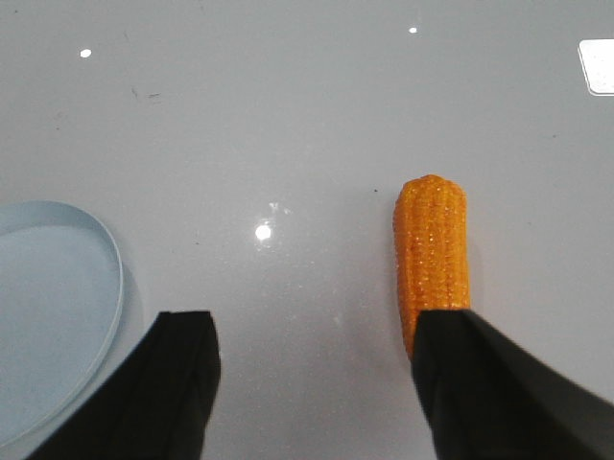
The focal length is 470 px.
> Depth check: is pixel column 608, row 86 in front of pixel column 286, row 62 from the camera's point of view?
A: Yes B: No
A: Yes
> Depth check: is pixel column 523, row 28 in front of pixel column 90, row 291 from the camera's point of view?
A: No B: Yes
A: No
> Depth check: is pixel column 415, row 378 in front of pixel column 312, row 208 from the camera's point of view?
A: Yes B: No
A: Yes
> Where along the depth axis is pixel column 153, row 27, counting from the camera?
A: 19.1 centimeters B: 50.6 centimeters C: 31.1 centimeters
B: 50.6 centimeters
